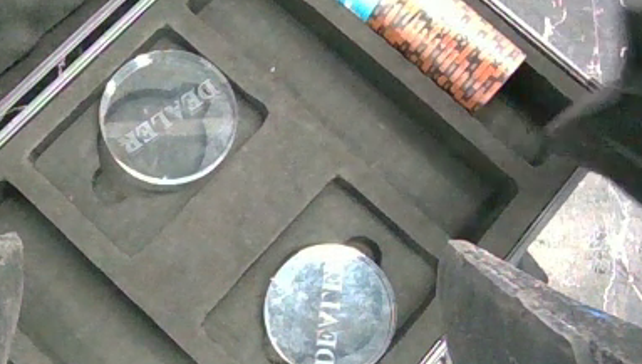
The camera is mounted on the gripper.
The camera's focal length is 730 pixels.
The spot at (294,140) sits 12.9 inches from the camera.
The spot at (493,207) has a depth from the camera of 13.8 inches.
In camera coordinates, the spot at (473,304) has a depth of 5.2 inches.
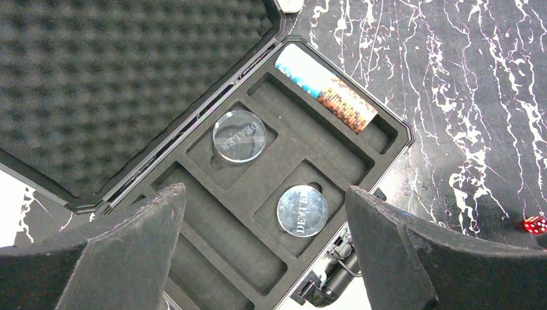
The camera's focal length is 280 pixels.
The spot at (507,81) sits 16.6 inches from the camera.
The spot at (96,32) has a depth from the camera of 10.4 inches.
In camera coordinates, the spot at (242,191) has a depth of 12.2 inches.
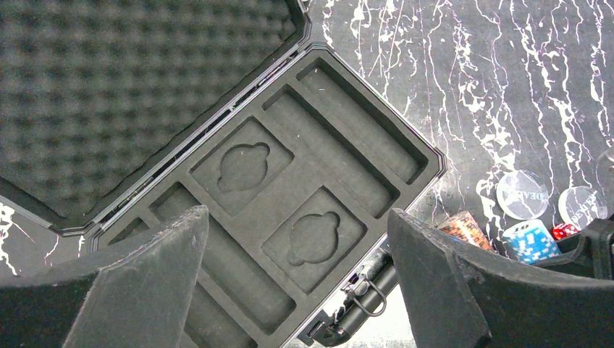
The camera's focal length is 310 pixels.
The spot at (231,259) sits 12.8 inches from the camera.
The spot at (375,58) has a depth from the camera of 16.5 inches.
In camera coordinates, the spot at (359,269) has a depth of 12.4 inches.
